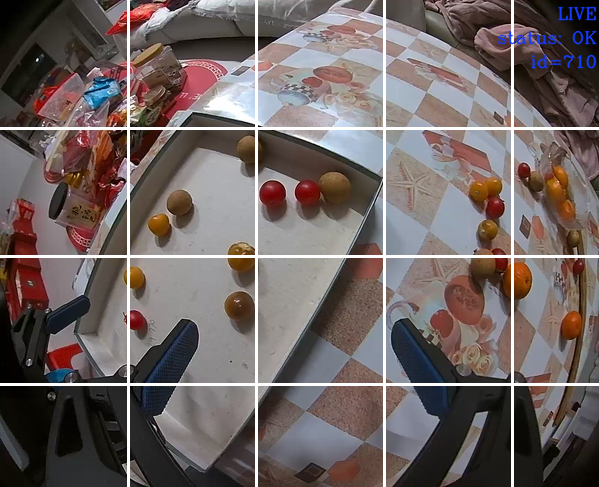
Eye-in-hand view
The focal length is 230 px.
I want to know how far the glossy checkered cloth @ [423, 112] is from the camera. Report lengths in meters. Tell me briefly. The depth of the glossy checkered cloth @ [423, 112] is 0.202 metres.
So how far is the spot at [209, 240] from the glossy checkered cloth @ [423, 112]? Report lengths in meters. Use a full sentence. The distance from the spot at [209, 240] to the glossy checkered cloth @ [423, 112] is 0.276 metres.
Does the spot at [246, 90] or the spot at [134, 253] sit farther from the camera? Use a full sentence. Between the spot at [246, 90] and the spot at [134, 253], the greater distance from the camera belongs to the spot at [246, 90].
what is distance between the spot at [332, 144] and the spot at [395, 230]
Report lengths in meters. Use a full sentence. The spot at [332, 144] and the spot at [395, 230] are 0.104 metres apart.
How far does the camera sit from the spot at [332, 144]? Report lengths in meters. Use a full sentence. The z-distance from the camera to the spot at [332, 144] is 0.206 metres.
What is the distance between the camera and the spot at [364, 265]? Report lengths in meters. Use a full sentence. The distance between the lens and the spot at [364, 265] is 0.182 metres.
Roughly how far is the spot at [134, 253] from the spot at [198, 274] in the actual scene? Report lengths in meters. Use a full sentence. The distance of the spot at [134, 253] from the spot at [198, 274] is about 0.091 metres.
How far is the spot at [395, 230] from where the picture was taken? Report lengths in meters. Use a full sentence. Along the camera's viewing axis, the spot at [395, 230] is 0.183 metres out.
